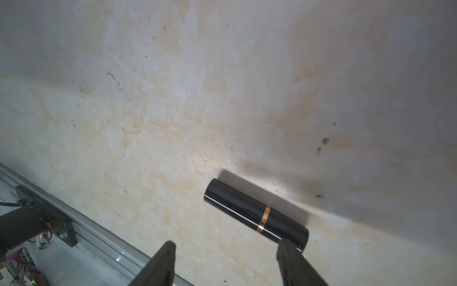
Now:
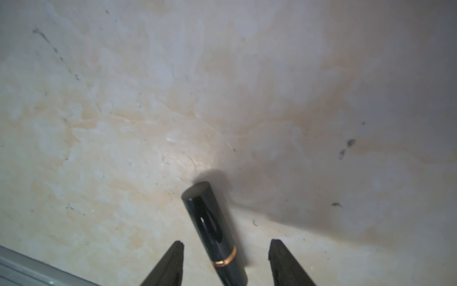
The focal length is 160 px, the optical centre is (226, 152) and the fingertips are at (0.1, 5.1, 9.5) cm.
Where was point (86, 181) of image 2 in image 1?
[135, 171]
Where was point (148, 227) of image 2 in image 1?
[175, 209]
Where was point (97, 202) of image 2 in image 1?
[142, 187]
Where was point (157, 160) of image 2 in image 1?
[179, 157]
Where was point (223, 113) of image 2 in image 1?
[221, 120]
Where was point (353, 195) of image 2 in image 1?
[334, 188]
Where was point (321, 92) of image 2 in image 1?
[295, 99]
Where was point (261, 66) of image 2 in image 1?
[246, 83]
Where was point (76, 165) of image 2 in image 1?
[129, 160]
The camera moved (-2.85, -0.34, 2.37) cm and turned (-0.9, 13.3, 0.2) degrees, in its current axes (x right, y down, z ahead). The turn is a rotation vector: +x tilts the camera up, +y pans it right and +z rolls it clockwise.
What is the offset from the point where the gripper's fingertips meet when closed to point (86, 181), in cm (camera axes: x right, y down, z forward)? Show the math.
Match in image 1: (135, 171)
Lens distortion: small
Corrected for the turn = (135, 171) rotated by (0.9, -13.3, -0.2) degrees = (78, 172)
Disparity in y = 172 − 181 = -9 px, too small to triangulate
Estimated depth ≈ 12.9 cm
Right of the camera ≈ -11.3 cm
Down from the camera ≈ 2.1 cm
Offset = (right, down, depth) − fingertips = (-11.3, 2.1, 12.9) − (0.1, 5.1, 9.5) = (-11.4, -3.0, 3.4) cm
Is that point where the fingertips would close? no
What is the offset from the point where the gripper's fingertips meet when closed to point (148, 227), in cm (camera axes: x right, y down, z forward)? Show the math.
Match in image 1: (175, 209)
Lens distortion: small
Corrected for the turn = (175, 209) rotated by (0.9, -13.3, -0.2) degrees = (131, 213)
Disparity in x = 131 − 148 = -17 px
Pixels from centre = 131 − 226 = -95 px
Depth = (focal length × move right − pixels from centre × move ahead) ÷ disparity = (160 × (-2.85) − (-95) × 2.37) ÷ (-17) = (-456 − (-225.15)) ÷ (-17) = -230.85 ÷ (-17) = 13.6 cm
Right of the camera ≈ -6.6 cm
Down from the camera ≈ 5.9 cm
Offset = (right, down, depth) − fingertips = (-6.6, 5.9, 13.6) − (0.1, 5.1, 9.5) = (-6.7, 0.8, 4.1) cm
Is that point where the fingertips would close? no
